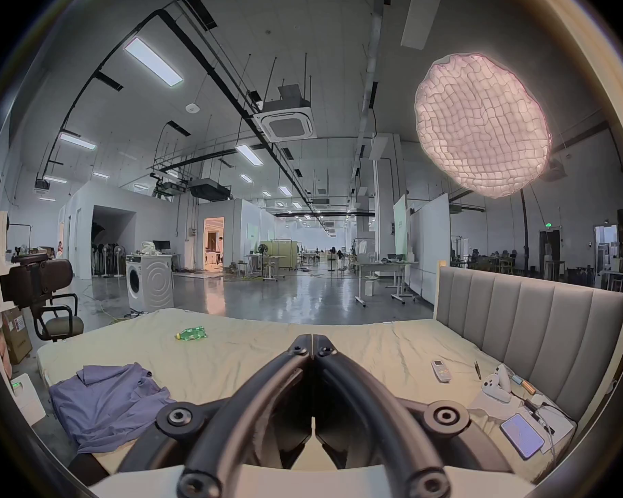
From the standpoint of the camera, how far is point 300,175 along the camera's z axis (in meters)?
8.37

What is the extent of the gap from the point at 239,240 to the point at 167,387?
7.05m

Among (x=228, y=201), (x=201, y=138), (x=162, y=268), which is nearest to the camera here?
(x=162, y=268)

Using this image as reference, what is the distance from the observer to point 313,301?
361.0 centimetres

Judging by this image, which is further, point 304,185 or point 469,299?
point 304,185

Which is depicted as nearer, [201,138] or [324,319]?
[324,319]

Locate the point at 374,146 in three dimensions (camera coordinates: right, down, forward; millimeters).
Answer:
(1544, -2528, 4165)

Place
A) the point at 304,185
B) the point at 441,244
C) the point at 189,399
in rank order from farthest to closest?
the point at 304,185
the point at 441,244
the point at 189,399

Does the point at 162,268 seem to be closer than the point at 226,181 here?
Yes

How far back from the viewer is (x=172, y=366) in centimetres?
53.9

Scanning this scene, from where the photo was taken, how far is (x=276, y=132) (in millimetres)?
3355

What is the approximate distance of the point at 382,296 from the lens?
3780 millimetres

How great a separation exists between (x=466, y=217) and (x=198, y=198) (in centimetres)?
1179.9

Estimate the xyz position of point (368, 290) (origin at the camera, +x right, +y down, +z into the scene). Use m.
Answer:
(1.168, 0.840, 3.801)

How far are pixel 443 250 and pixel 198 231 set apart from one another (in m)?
8.27

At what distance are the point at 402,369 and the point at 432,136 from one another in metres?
1.29

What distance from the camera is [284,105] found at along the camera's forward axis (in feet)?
9.05

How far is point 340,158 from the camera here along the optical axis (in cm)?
758.2

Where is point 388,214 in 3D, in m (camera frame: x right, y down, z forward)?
(2.465, -1.124, 5.863)

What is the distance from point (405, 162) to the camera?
6496 millimetres

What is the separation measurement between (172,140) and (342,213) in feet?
24.18

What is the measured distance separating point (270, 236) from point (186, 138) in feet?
17.27

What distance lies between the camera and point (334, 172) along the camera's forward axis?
802.2 cm
